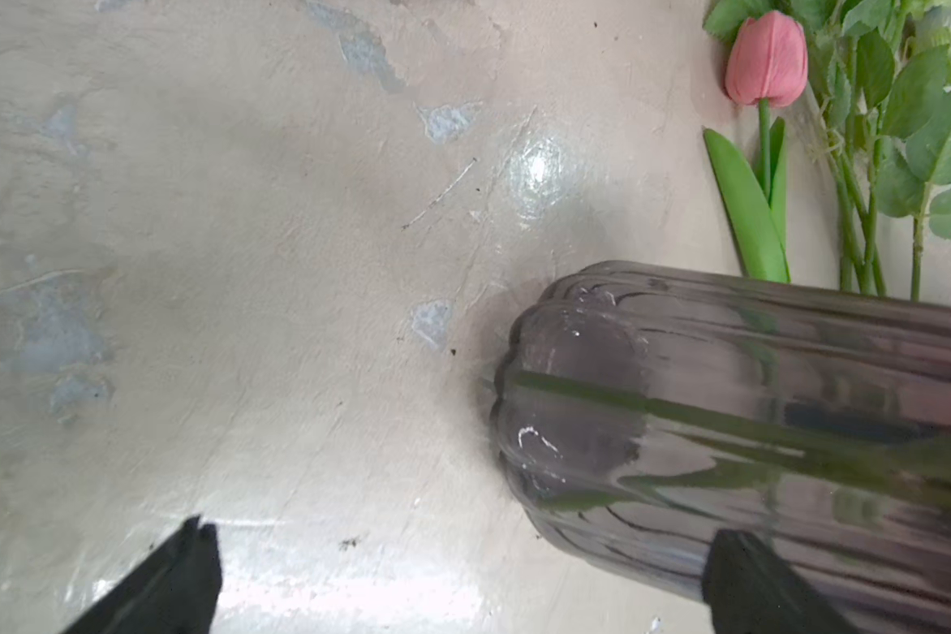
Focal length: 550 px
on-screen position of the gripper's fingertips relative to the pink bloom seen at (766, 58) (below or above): below
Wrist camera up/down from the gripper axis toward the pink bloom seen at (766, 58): up
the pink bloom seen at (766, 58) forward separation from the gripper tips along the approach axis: 215 millimeters
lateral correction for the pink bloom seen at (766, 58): 146 millimeters right
